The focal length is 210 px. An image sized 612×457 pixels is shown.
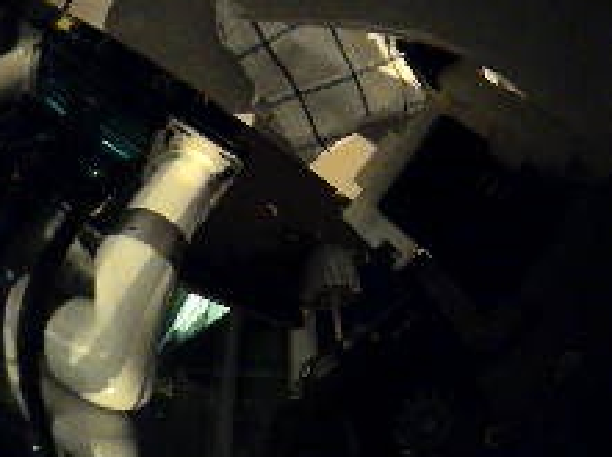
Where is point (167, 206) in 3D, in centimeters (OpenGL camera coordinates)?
(-16.5, 2.2, -22.0)

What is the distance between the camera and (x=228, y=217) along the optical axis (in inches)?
65.19

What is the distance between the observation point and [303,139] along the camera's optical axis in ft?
0.679

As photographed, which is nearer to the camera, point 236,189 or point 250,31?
point 250,31

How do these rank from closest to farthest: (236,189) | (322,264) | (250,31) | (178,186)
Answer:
1. (250,31)
2. (178,186)
3. (236,189)
4. (322,264)

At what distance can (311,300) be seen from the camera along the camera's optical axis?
1.878 metres

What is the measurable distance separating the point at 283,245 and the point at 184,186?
170.8 cm

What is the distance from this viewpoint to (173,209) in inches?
8.81

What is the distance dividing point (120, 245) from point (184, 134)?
0.587ft

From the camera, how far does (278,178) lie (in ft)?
4.573

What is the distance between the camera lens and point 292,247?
198.1cm

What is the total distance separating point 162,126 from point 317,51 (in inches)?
9.80

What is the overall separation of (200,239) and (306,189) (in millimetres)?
1138

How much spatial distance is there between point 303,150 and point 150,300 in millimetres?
222

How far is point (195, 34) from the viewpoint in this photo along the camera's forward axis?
13.5 cm

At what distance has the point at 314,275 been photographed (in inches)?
69.50

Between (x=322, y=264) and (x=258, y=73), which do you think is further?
(x=322, y=264)

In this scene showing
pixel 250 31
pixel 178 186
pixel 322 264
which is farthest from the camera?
pixel 322 264

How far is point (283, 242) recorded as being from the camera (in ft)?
6.268

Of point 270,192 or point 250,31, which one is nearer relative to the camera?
point 250,31

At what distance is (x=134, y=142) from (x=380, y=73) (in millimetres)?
378

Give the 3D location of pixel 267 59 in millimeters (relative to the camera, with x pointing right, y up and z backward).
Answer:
(-32, 142, -140)

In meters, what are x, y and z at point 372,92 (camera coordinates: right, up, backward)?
(0.063, 0.122, -0.162)
